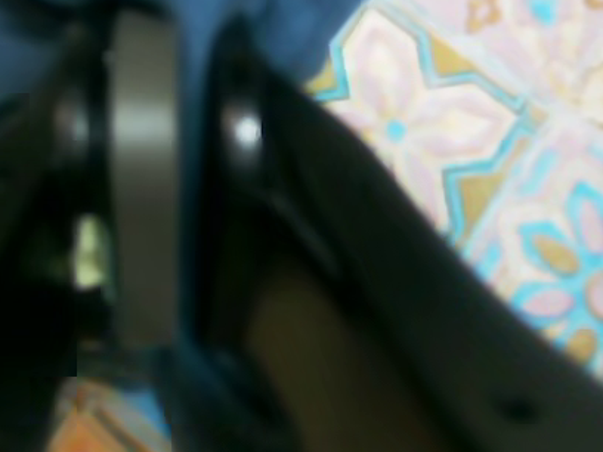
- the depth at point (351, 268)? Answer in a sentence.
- In camera coordinates, point (351, 268) has a depth of 3.0 inches.
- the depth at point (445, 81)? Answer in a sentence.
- In camera coordinates, point (445, 81) has a depth of 12.2 inches.
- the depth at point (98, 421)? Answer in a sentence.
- In camera coordinates, point (98, 421) has a depth of 11.2 inches.
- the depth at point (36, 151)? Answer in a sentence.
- In camera coordinates, point (36, 151) has a depth of 3.4 inches.
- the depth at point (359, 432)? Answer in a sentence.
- In camera coordinates, point (359, 432) has a depth of 3.0 inches.
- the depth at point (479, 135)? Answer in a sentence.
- In camera coordinates, point (479, 135) has a depth of 12.1 inches.
